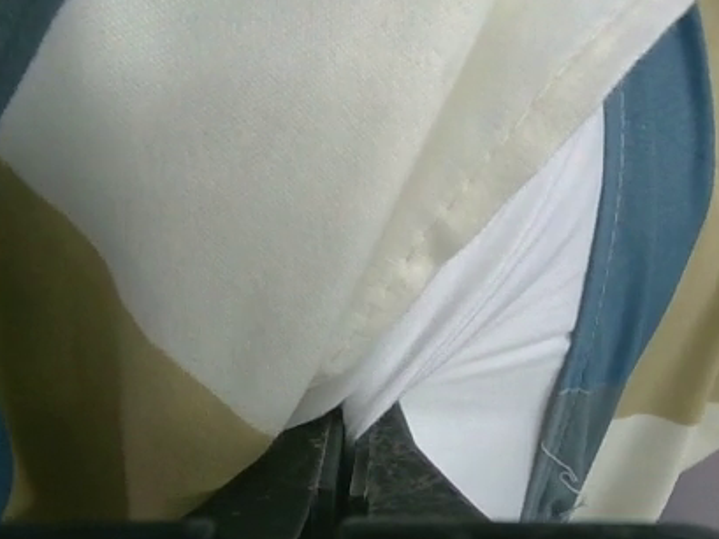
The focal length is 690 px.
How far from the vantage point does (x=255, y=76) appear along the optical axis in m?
0.11

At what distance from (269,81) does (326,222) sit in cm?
2.4

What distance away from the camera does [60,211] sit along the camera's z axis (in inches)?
4.35

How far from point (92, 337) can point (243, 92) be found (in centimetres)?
4.7

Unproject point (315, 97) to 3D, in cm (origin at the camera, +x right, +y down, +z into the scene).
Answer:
(-0.7, -2.8, 11.2)

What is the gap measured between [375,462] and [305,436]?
0.053ft

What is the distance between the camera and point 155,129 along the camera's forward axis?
0.11 metres

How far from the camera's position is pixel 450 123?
12.3cm

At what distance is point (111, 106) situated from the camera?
4.21 inches

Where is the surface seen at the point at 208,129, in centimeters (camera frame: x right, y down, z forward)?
(-2.4, -2.2, 11.0)

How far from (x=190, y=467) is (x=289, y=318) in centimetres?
2.9

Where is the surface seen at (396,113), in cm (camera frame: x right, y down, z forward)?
(0.6, -2.6, 11.5)

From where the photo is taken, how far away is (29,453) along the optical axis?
116 mm

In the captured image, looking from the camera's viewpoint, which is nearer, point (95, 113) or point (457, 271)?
point (95, 113)

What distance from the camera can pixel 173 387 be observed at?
0.11 m

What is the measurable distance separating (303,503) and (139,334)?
45 millimetres

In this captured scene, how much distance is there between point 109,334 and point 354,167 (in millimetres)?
48

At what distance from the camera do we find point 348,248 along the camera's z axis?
113 mm

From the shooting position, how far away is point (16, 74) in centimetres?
10.5
